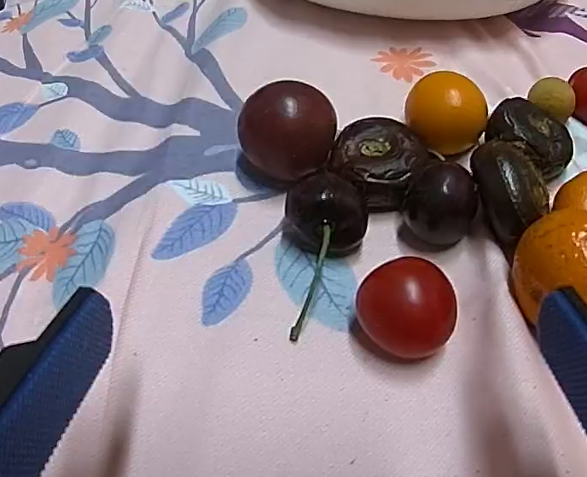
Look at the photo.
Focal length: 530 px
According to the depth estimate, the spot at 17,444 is 7.6 centimetres from the camera.
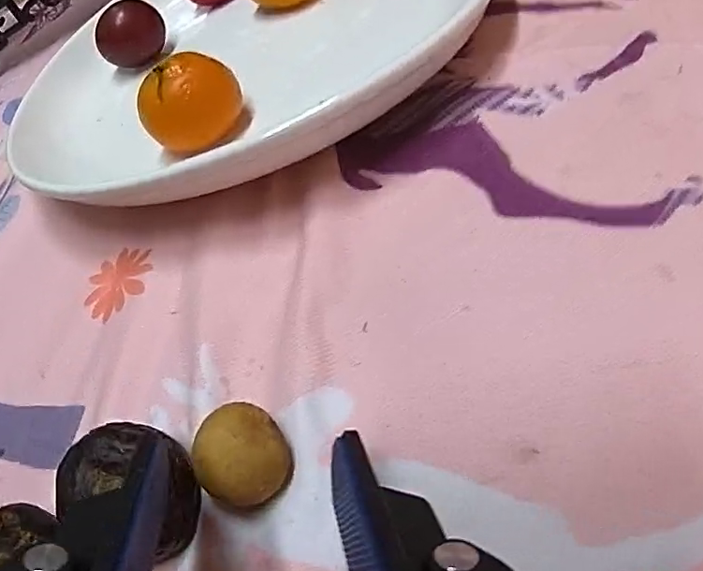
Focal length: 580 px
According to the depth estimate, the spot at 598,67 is 19.0 centimetres from the camera.
